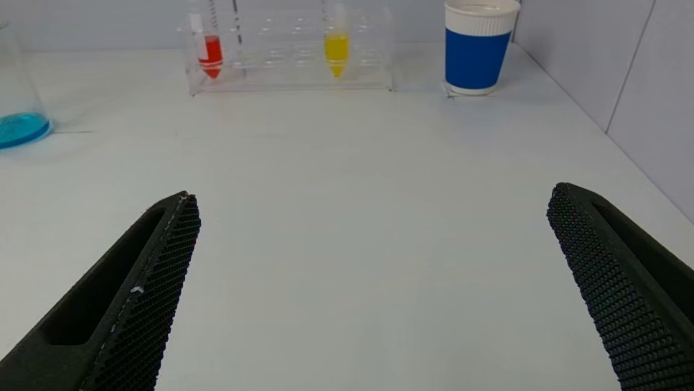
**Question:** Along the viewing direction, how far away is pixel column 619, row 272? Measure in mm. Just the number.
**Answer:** 93

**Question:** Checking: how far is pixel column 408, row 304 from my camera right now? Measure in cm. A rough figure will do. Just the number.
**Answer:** 28

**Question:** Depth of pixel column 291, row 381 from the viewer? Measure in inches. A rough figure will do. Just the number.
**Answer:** 10

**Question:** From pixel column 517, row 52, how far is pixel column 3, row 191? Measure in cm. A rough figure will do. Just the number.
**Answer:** 62

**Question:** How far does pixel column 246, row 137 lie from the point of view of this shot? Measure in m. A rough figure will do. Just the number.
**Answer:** 0.46

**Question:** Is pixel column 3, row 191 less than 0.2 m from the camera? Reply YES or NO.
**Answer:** NO

